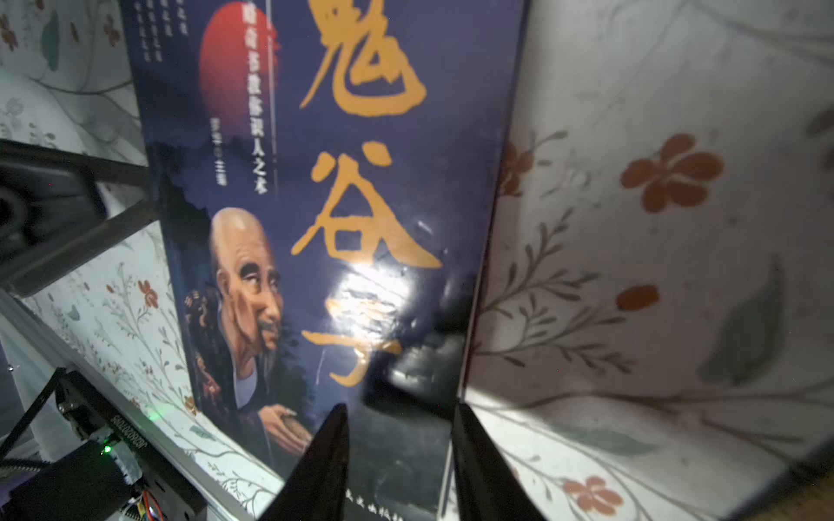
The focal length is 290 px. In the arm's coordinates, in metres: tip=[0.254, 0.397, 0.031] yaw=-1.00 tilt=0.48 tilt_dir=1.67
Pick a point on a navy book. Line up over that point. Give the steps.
Navy book: pixel (343, 203)
Where the gripper would land: (412, 413)
Error right in the image ≈ -0.021 m
Error up in the image ≈ 0.064 m
Image right, in the arm's axes = (cos(yaw), sin(yaw)) = (cos(-1.00), sin(-1.00)) = (0.540, -0.841)
Image up, in the arm's axes = (-sin(yaw), cos(yaw)) = (0.841, 0.540)
Move = error right × image right + error up × image up = -0.021 × (0.540, -0.841) + 0.064 × (0.841, 0.540) = (0.042, 0.052) m
Goal = tip + move = (0.254, 0.397) + (0.042, 0.052) = (0.296, 0.449) m
Distance to move = √(0.042² + 0.052²) = 0.067 m
Lined up before the move (within 0.02 m)? 0.067 ≥ 0.02, so no
